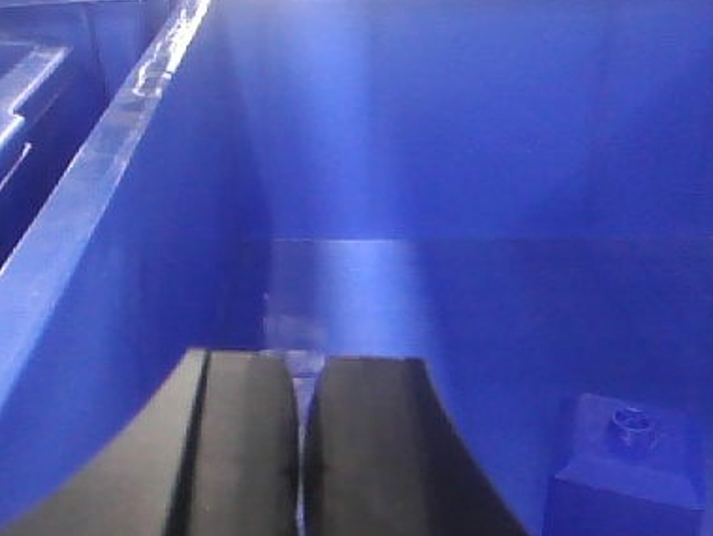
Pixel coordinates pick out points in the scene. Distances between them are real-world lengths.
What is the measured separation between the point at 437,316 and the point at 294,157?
13.6 cm

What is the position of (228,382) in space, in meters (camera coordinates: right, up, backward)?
(-0.016, -0.014, -0.117)

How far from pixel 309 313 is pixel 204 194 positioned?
110 millimetres

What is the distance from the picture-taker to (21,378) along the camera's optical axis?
0.614 feet

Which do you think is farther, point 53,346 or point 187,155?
point 187,155

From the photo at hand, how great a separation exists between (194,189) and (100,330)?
0.172 meters

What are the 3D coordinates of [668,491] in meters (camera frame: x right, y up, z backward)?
(0.106, -0.076, -0.336)

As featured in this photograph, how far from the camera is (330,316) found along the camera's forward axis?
0.518 metres

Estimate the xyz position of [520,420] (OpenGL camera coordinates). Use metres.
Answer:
(0.074, -0.070, -0.443)

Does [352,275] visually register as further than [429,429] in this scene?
Yes

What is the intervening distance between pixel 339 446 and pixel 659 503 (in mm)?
262

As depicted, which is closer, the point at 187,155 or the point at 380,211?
the point at 187,155

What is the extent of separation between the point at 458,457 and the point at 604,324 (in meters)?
0.436

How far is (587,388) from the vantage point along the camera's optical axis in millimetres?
467

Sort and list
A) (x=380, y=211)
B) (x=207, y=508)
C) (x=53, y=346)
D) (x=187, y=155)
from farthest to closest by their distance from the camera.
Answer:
(x=380, y=211) > (x=187, y=155) > (x=53, y=346) > (x=207, y=508)

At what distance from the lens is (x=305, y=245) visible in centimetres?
59.0

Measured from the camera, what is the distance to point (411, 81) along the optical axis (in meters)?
0.556

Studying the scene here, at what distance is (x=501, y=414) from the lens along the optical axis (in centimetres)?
44.7

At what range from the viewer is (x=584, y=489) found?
1.106ft

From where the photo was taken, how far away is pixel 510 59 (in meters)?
0.555

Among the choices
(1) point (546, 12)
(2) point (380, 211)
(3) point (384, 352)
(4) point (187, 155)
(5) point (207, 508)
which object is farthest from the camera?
(2) point (380, 211)

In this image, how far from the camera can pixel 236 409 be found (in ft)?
0.361

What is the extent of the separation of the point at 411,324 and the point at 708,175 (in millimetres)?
217
